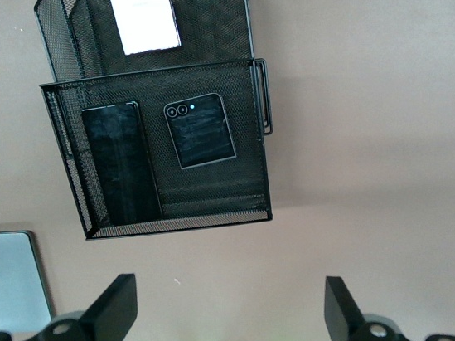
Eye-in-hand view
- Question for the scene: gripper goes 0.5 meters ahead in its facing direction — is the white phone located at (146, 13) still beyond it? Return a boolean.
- false
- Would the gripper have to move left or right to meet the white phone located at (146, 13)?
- I'm going with left.
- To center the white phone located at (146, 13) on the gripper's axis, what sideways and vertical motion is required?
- The gripper should go 0.125 meters to the left and 0.226 meters up.
